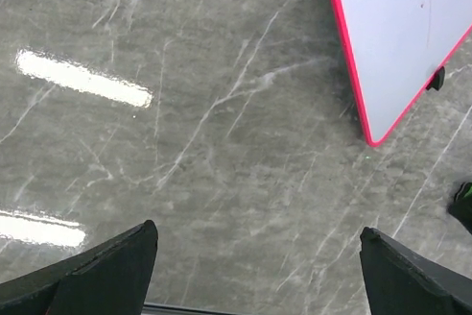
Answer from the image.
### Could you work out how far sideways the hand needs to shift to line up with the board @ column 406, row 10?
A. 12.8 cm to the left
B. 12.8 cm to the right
B. 12.8 cm to the right

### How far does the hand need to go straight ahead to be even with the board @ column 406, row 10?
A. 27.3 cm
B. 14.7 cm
A. 27.3 cm

